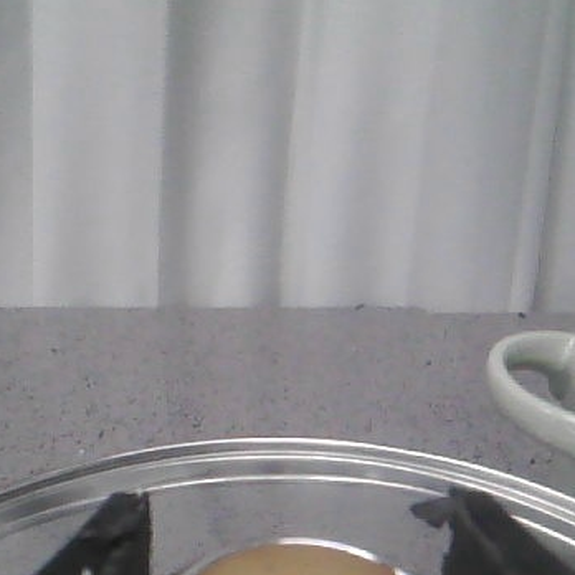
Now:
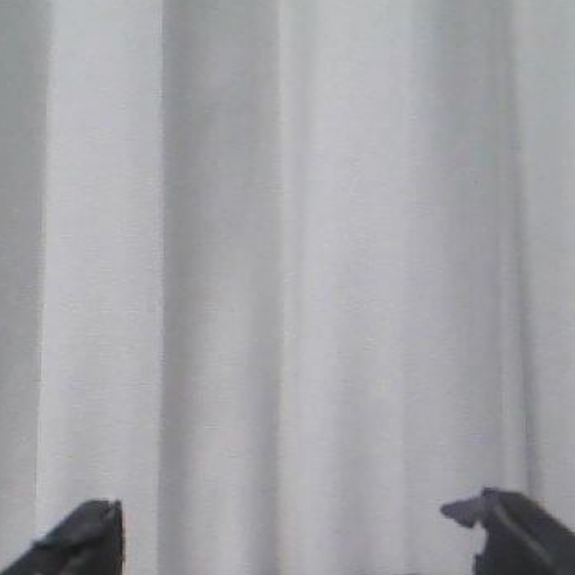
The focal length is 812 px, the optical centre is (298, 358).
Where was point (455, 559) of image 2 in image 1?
[457, 295]
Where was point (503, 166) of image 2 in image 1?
out of view
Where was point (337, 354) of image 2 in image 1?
[359, 65]
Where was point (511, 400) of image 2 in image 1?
[540, 132]
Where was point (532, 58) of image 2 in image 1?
out of view
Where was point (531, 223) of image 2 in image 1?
out of view
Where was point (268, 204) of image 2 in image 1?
out of view
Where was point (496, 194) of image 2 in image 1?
out of view
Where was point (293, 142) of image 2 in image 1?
out of view
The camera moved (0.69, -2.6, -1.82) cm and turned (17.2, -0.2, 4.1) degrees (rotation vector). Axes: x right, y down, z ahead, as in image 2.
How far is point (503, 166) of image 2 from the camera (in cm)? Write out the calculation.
In image 1: out of view, so can't triangulate
Depth by eye ≈ 62.0 cm
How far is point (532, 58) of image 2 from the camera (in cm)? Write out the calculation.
In image 1: out of view, so can't triangulate
Depth by eye ≈ 62.0 cm
